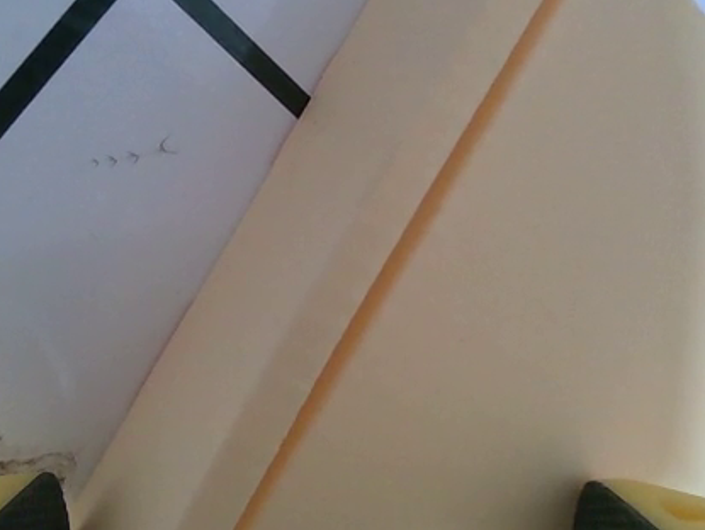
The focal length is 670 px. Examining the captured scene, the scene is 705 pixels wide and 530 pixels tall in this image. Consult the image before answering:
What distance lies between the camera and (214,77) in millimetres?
99

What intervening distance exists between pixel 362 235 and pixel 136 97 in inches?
1.75

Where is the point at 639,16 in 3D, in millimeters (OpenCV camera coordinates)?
(35, -30, 83)

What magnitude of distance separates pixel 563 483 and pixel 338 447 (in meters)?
0.04

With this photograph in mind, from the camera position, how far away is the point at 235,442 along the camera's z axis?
70 mm

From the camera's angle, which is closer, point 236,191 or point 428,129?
point 428,129

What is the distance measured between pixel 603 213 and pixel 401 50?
0.03 meters

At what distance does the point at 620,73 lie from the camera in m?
0.08

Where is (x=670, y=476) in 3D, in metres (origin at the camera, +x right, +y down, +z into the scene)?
(0.047, 0.031, 0.102)

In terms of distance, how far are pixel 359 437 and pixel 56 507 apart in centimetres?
4.6

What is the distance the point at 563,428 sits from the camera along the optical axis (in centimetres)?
9.0

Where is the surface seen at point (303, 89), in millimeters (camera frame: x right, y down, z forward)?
(-8, -28, 105)

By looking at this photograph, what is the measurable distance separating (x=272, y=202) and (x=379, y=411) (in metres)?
0.03

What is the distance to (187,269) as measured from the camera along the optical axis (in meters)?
0.10

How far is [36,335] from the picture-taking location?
0.10m

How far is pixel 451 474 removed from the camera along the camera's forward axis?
83mm

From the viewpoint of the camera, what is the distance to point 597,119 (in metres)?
0.08

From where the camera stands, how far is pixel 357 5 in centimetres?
10.6

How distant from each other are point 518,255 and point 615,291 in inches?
0.69

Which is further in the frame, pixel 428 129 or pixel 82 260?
pixel 82 260
